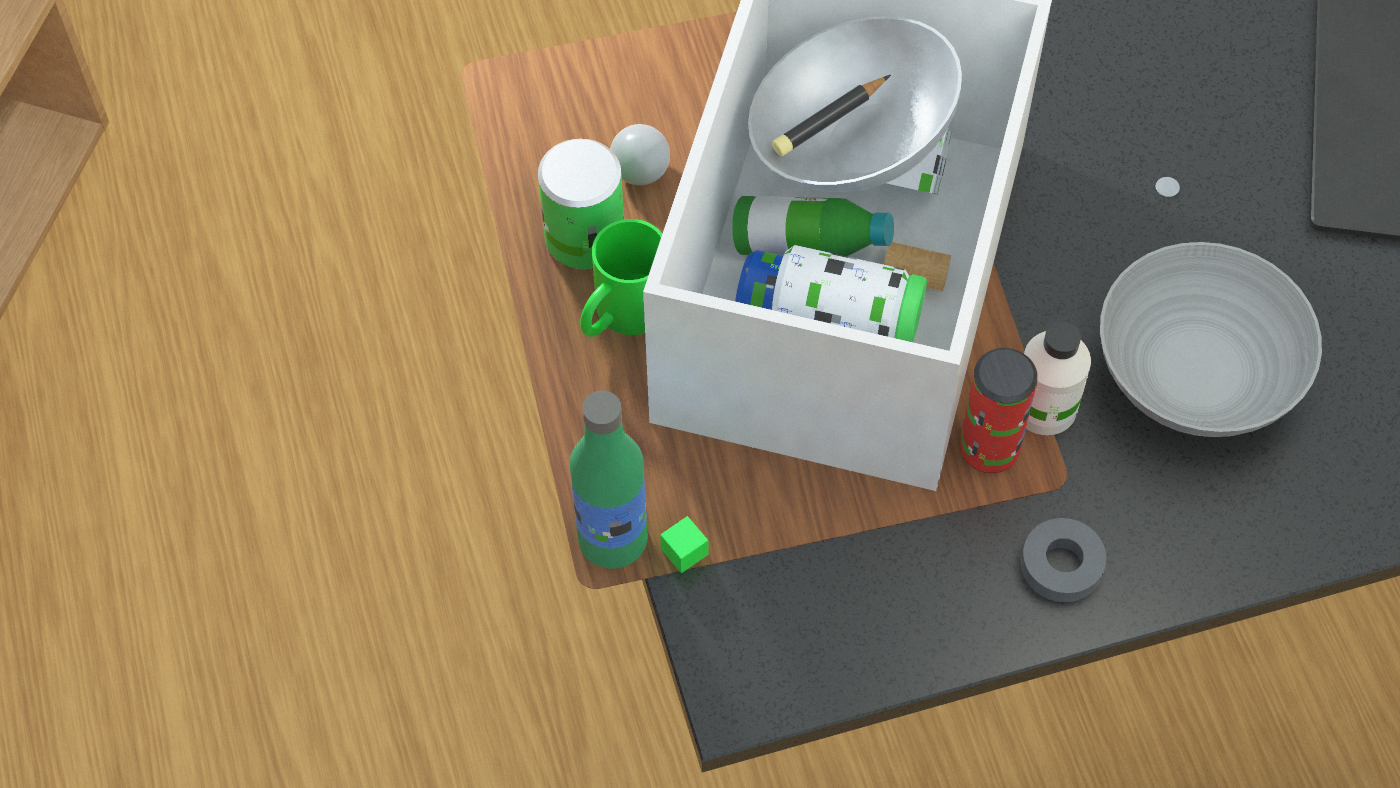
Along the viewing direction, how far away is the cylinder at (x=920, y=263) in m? 2.11
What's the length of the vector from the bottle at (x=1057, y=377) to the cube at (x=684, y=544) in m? 0.35
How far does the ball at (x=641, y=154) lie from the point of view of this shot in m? 2.15
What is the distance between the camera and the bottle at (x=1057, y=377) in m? 1.99
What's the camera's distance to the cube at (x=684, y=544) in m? 1.98
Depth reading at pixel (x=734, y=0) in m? 3.34
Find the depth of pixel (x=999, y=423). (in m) 1.96
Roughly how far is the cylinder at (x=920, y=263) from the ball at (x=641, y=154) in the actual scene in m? 0.28
